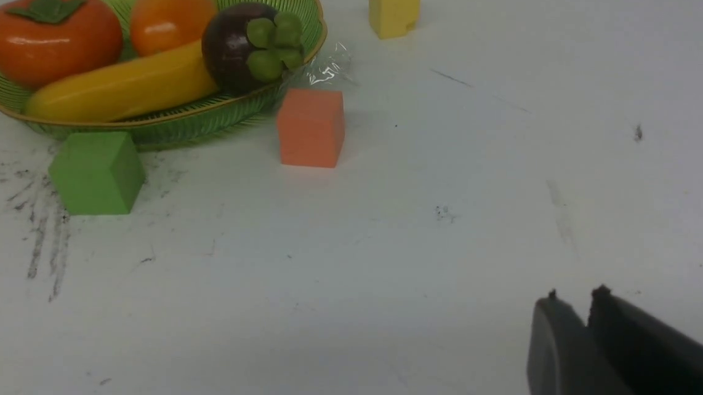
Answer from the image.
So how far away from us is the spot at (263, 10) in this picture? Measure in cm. 36.5
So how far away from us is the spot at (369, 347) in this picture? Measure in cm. 26.0
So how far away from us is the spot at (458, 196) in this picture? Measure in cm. 33.4
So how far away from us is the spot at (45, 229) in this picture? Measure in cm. 33.1
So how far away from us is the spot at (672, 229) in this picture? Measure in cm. 30.6
